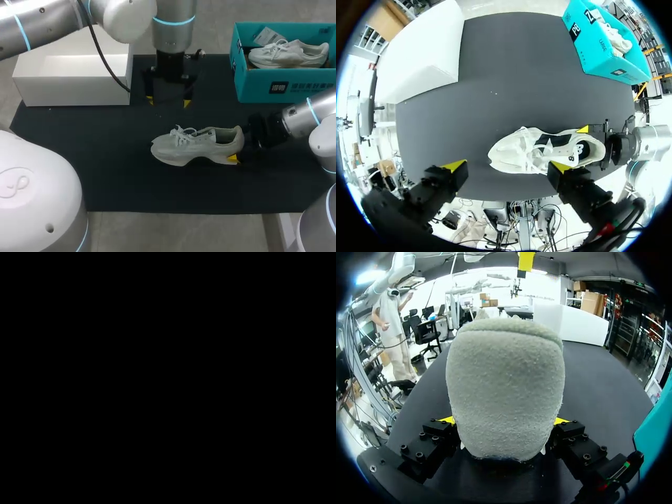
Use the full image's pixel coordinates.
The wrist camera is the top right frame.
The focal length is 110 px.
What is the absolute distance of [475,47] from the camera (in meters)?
0.288

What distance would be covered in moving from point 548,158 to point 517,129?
120 mm

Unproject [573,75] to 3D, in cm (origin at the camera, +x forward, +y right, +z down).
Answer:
(27.6, 20.9, -15.2)

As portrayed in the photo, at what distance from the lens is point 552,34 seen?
27.0 centimetres

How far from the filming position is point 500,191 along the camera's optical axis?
307 millimetres

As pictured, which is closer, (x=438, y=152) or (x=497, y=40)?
(x=497, y=40)

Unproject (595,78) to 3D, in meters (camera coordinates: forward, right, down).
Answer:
(0.270, 0.315, -0.158)

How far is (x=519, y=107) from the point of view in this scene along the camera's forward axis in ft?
0.955

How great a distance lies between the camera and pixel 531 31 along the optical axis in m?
0.274

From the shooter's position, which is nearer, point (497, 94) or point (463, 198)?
point (497, 94)

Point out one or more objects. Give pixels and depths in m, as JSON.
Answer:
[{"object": "shoe", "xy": [519, 152], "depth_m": 0.227}]

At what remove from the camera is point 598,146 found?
0.191 metres

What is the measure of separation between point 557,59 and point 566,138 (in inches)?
9.63

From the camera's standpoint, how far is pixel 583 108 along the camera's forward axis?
0.280 m

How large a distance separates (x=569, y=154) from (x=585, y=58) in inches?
11.88

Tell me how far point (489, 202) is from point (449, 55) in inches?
45.21

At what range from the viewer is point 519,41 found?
0.280 metres
